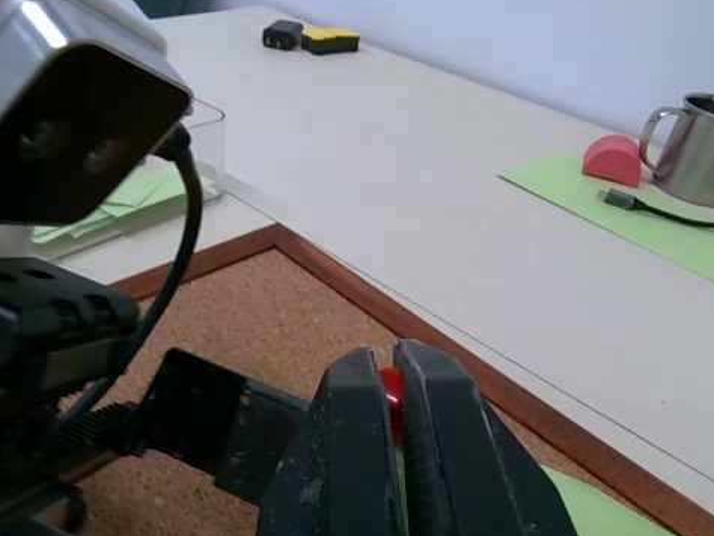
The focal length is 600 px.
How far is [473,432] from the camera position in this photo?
0.07 meters

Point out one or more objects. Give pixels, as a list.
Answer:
- pushpin (392,386)

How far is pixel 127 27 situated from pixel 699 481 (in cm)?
27.0

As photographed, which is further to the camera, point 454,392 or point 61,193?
point 61,193

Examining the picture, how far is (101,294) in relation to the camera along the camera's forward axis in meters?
0.12

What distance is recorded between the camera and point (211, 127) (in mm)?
363

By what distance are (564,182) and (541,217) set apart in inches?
3.06

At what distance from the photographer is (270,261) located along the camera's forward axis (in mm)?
322

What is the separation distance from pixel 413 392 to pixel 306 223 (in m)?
0.31

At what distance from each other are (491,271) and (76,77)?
0.30 meters

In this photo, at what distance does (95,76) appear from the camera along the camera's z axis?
9.2cm

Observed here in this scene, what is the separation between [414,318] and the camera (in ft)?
0.96

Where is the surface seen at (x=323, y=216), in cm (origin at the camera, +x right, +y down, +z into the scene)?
(-2.3, -3.4, 39.5)

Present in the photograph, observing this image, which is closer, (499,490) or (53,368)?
(499,490)

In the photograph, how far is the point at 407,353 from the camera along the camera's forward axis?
3.73 inches

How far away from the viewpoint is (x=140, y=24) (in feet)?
0.35

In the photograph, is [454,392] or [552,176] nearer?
[454,392]

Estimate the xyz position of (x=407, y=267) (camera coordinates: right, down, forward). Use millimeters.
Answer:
(30, 0, 357)
